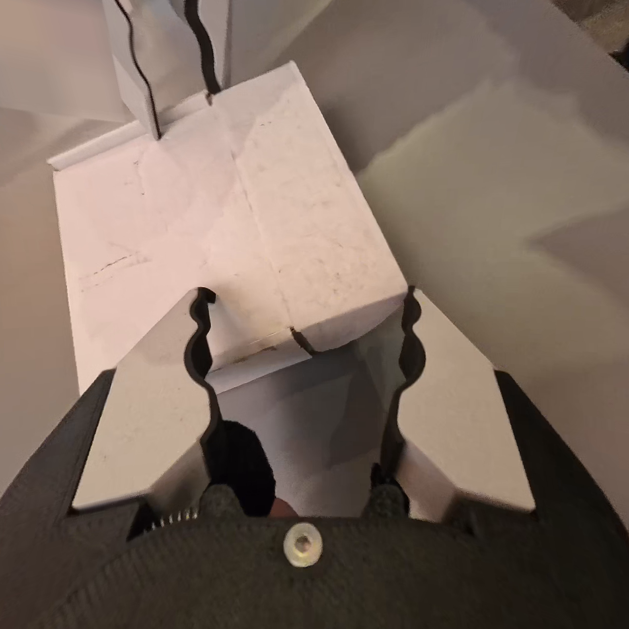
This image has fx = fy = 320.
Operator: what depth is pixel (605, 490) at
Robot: 5.8 inches.
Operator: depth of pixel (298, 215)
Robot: 6.0 inches.
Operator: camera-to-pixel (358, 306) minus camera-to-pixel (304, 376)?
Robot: -1.9 inches.
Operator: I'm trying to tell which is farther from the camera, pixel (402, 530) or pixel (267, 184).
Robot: Pixel (267, 184).
